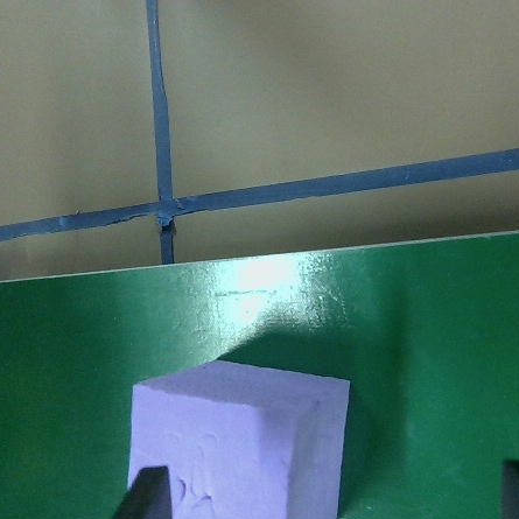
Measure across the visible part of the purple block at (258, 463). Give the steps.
Physical span ~ 8.0 cm
Endpoints: (130, 456), (339, 468)
Span in pixels = sqrt((339 - 130)**2 + (468 - 456)**2) = 209 px
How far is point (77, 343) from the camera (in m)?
0.265
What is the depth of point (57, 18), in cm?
35.7
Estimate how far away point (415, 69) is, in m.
0.278
